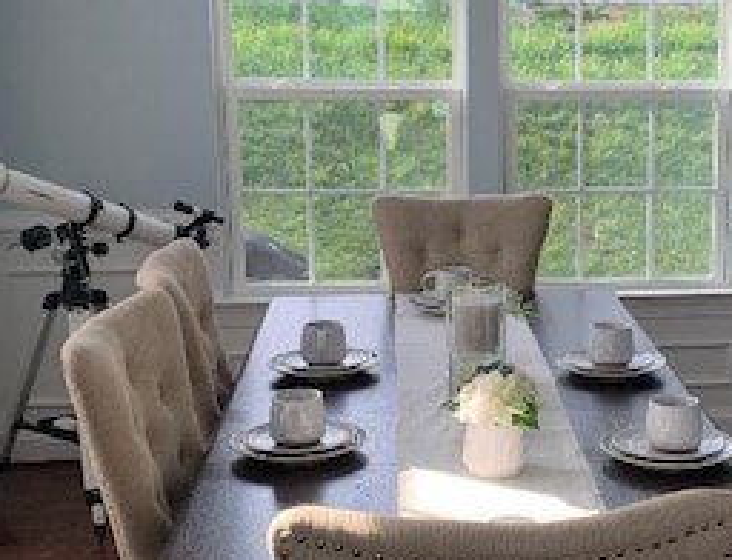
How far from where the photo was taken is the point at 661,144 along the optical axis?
468 cm

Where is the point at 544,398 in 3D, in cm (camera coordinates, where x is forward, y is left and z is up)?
(272, -37, -25)

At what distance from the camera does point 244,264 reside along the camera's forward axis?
15.7ft

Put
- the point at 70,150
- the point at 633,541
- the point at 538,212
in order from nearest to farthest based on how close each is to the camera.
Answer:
the point at 633,541 → the point at 538,212 → the point at 70,150

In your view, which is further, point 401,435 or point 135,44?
point 135,44

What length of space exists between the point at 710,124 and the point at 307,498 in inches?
115

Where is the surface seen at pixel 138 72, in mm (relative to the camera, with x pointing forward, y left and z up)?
(4598, 750, 695)

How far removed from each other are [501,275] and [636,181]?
1.00 m

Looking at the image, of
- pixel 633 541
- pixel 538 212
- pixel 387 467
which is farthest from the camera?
pixel 538 212

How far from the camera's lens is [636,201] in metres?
4.71

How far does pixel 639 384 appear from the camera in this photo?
2801mm

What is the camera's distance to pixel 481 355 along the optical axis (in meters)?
2.63

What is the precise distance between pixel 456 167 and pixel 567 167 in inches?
16.0

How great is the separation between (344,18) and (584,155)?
0.96 metres

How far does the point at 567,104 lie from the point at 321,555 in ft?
11.4

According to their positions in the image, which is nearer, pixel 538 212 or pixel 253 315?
pixel 538 212

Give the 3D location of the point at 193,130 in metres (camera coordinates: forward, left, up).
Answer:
(4.62, 0.58, 0.51)

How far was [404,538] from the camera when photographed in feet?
4.48

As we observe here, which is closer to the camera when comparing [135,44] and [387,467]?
[387,467]

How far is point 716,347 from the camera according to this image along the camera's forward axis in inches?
186

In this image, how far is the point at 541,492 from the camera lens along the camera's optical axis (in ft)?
7.17

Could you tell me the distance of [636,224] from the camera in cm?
473

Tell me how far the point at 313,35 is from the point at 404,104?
0.39 m
